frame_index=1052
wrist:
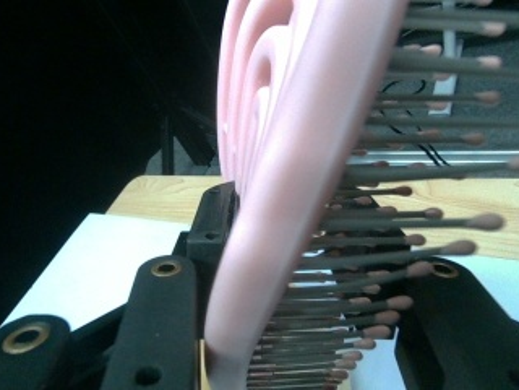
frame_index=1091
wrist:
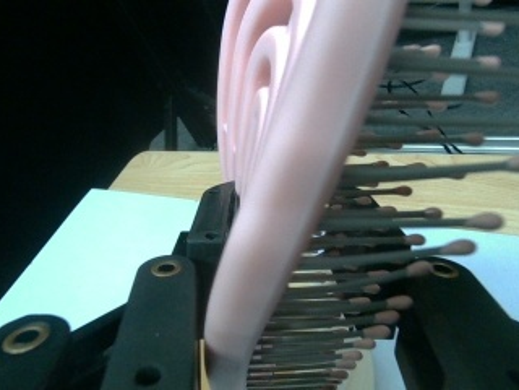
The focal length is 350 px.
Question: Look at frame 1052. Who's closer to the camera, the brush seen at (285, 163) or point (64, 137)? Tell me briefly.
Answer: Pretty sure it's the brush seen at (285, 163).

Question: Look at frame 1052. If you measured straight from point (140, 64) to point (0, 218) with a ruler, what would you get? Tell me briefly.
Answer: Somewhere around 66.4 centimeters.

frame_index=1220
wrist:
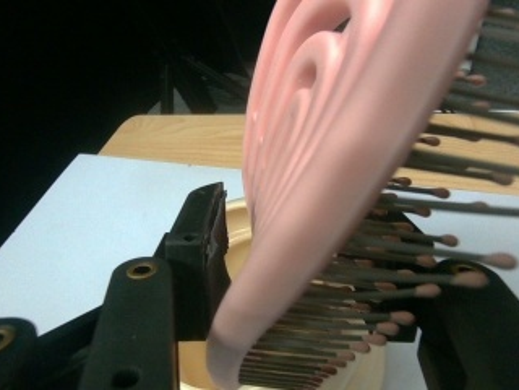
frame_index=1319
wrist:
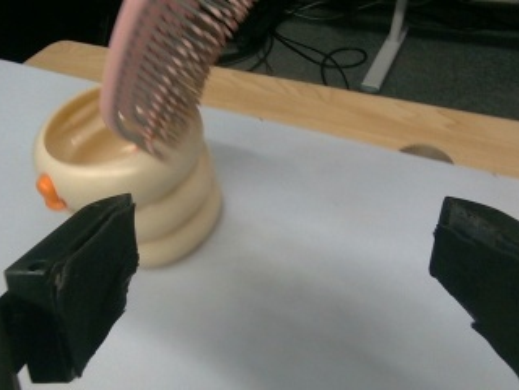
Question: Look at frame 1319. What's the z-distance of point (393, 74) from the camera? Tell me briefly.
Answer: I'd say 143.6 centimeters.

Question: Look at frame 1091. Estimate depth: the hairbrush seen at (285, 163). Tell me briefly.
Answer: The camera is 4.7 centimeters from the hairbrush seen at (285, 163).

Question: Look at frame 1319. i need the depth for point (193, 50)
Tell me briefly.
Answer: Around 14.8 centimeters.

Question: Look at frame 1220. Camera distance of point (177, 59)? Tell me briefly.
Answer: Roughly 128.6 centimeters from the viewpoint.

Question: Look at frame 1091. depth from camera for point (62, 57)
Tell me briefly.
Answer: Looks like 99.0 centimeters.

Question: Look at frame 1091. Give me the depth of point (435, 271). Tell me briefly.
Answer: Looks like 7.5 centimeters.

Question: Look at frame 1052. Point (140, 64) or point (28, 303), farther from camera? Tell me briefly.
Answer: The farther one is point (140, 64).

